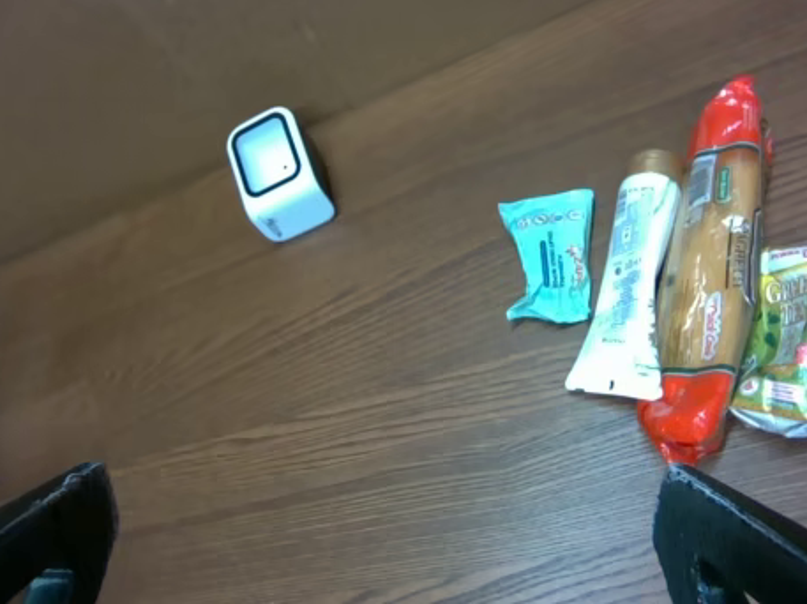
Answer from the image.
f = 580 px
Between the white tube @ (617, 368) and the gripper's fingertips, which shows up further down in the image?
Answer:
the gripper's fingertips
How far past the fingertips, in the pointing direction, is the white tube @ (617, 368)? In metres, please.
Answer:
approx. 0.294 metres
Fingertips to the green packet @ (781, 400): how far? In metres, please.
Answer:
approx. 0.375 metres
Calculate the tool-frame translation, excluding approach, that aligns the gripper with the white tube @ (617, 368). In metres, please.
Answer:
right 0.175 metres, then down 0.164 metres
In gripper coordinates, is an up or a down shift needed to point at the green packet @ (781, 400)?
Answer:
down
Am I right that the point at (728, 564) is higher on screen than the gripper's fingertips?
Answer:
no
